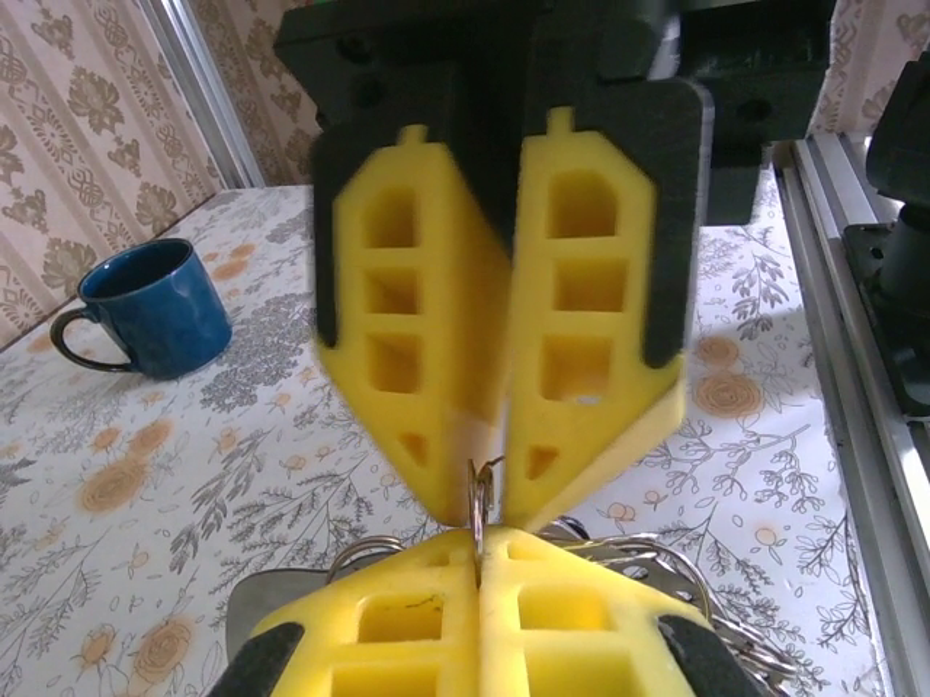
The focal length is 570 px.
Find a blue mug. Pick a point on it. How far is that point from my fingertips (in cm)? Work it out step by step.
Where the fingertips would meet: at (480, 556), depth: about 9.4 cm
Blue mug: at (153, 298), depth: about 41.0 cm
Ahead = object depth - fingertip depth = 41.0 - 9.4 = 31.6 cm
Right of the fingertips: about -23.3 cm
Down from the fingertips: about -7.2 cm
Distance = sqrt(ahead^2 + right^2 + down^2) = sqrt(31.6^2 + (-23.3)^2 + (-7.2)^2) = 39.9 cm
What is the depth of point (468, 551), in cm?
8.1
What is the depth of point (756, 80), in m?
0.101
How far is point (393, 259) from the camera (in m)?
0.095
